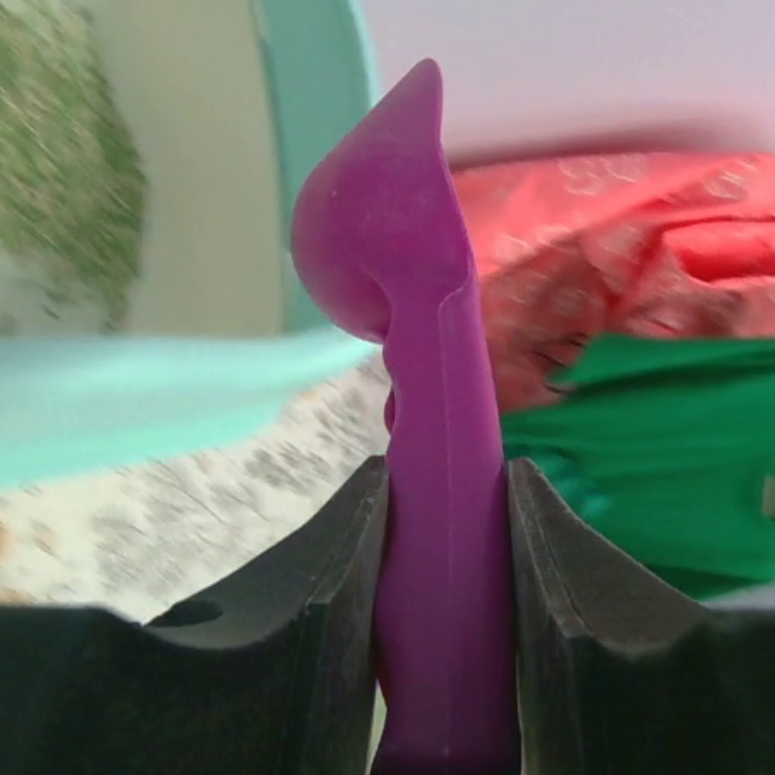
From the tips of the fingers, how far forward along the approach axis is the purple scoop in inches? Leave out the unit.
2.3
The purple scoop is on the left or the right of the end effector?
left
